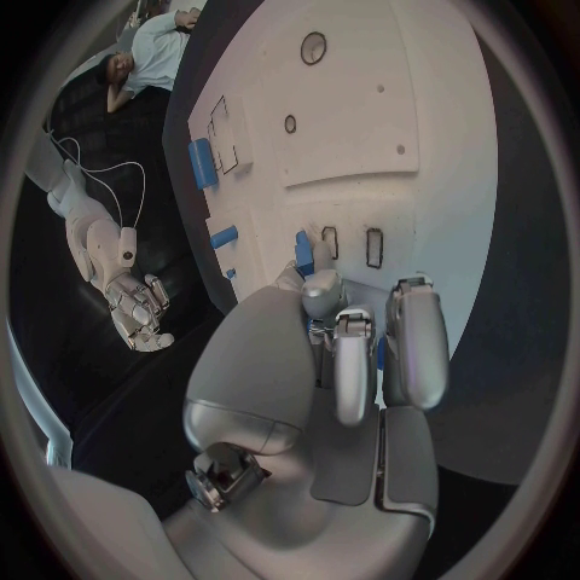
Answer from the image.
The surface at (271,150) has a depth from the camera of 5.4 inches.
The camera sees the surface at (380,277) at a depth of 4.5 inches.
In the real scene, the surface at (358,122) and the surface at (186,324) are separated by 40.5 inches, point to point.
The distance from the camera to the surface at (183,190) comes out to 13.9 inches.
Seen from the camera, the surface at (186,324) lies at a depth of 32.9 inches.
